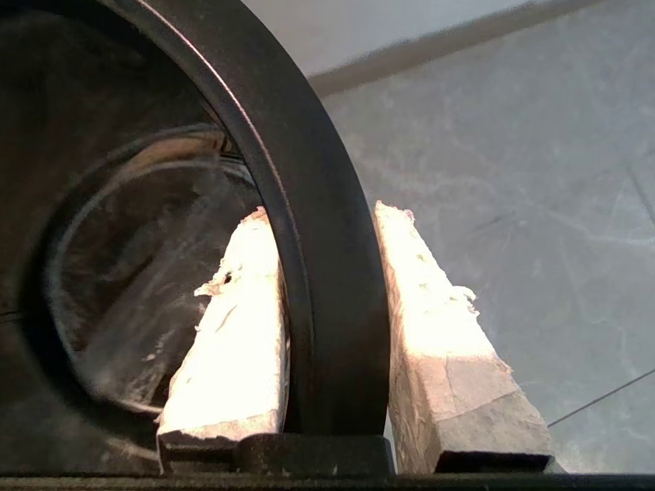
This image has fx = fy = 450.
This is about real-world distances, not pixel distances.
* **est. distance the point at [342, 87] to the point at [453, 177]:** 230 millimetres.
* **the point at [417, 98] / the point at [605, 457] distance:** 634 millimetres.
* **the point at [465, 179] observed depth:** 756 millimetres.
* **the point at [530, 302]–the point at [465, 179] distance:** 221 millimetres.
* **the point at [453, 177] range from camera:** 752 millimetres.
* **camera range to the point at [342, 87]:** 726 millimetres.
* **range to the point at [605, 457]:** 727 millimetres.
